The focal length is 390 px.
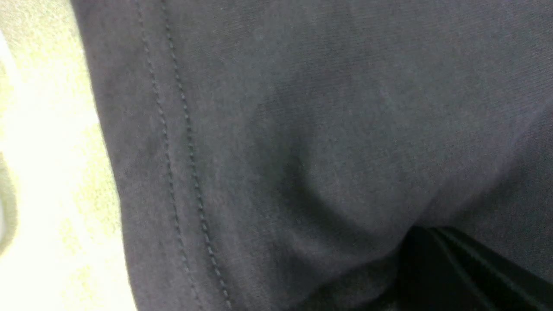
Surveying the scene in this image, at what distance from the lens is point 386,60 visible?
0.337ft

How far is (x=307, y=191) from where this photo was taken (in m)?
0.098

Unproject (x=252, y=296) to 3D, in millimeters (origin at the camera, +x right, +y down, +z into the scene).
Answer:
(-6, 34, 98)

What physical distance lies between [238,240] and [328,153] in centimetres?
3.1

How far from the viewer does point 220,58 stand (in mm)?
102

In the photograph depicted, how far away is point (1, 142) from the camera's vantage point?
0.346 ft

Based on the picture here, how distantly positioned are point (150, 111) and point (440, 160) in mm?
76

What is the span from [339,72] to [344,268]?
0.168 ft

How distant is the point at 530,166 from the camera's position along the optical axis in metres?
0.107

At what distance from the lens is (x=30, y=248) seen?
11.1 cm

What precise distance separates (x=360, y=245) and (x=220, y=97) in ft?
0.173

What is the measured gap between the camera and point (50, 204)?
4.32 inches

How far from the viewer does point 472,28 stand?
103 mm

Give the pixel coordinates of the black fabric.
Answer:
[302, 129]

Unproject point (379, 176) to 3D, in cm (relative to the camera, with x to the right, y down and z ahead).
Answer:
(2.5, 0.4, 9.8)
